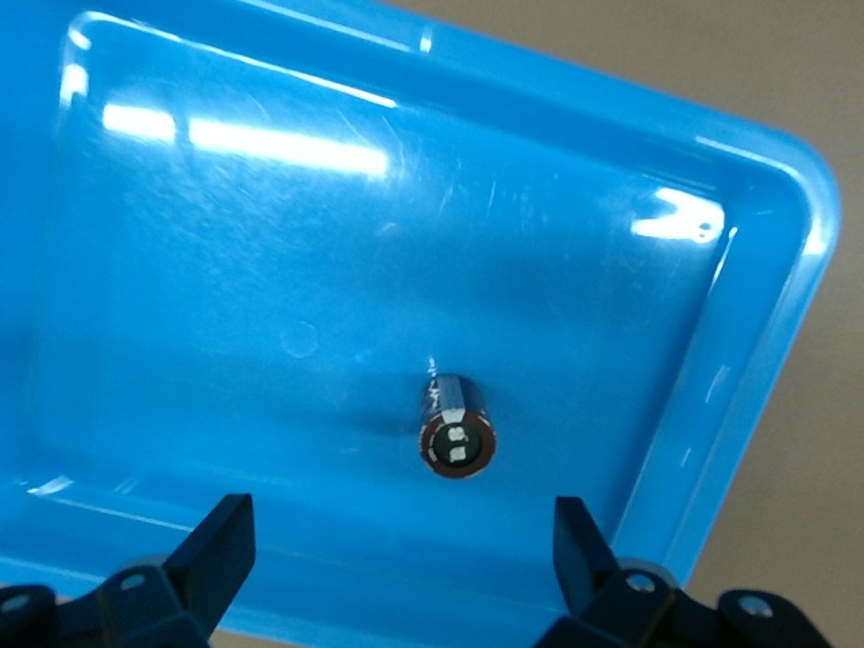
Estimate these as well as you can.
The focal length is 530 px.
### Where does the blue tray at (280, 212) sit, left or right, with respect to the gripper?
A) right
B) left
B

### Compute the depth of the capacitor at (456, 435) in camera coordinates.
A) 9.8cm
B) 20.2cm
B

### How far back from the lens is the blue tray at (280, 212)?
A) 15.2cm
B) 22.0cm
B

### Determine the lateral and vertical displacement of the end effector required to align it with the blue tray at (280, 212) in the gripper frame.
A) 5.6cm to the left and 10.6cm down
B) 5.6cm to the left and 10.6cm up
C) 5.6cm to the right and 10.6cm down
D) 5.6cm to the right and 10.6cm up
B

